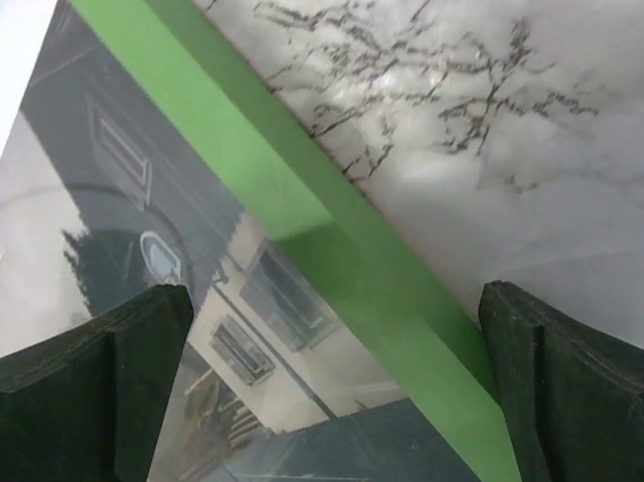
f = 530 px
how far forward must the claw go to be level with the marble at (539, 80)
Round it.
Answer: Still 3 centimetres.
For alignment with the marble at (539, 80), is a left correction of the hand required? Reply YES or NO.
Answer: NO
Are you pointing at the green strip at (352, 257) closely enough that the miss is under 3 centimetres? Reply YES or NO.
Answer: YES
